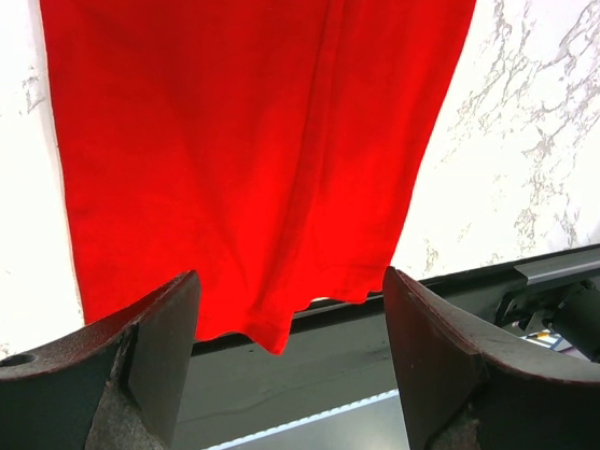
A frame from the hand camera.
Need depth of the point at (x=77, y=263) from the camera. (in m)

Estimated at 0.227 meters.

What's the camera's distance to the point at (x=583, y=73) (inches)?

Roughly 12.0 inches.

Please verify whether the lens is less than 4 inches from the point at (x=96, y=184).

no

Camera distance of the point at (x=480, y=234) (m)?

Its depth is about 0.358 meters.

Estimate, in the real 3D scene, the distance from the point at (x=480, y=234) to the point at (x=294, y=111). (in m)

~0.216 meters

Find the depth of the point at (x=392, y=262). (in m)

The depth is 0.334 meters.

